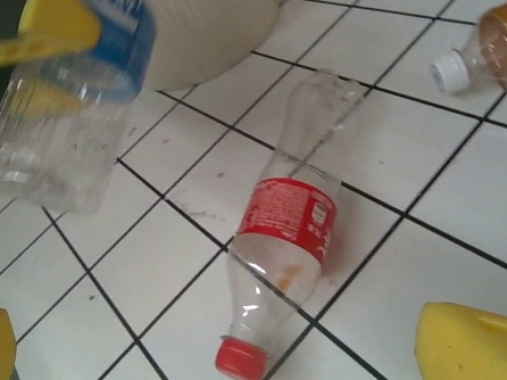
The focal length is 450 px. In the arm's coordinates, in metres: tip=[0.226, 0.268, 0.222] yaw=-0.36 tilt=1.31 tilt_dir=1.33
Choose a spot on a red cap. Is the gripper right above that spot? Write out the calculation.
Red cap: pixel (242, 361)
Spot straight below the gripper: below the picture
Error right in the picture ≈ -0.057 m
Error up in the picture ≈ 0.066 m
Picture right, in the arm's axes = (cos(yaw), sin(yaw)) = (cos(-0.36), sin(-0.36)) = (0.936, -0.352)
Picture up, in the arm's axes = (-sin(yaw), cos(yaw)) = (0.352, 0.936)
Move = error right · picture right + error up · picture up = -0.057 · (0.936, -0.352) + 0.066 · (0.352, 0.936) = (-0.030, 0.082) m
New position = tip + move = (0.226, 0.268) + (-0.030, 0.082) = (0.196, 0.350) m
Length of the move = √((-0.030)² + 0.082²) = 0.087 m
Lined up (within 0.02 m)? 0.087 ≥ 0.02, so no
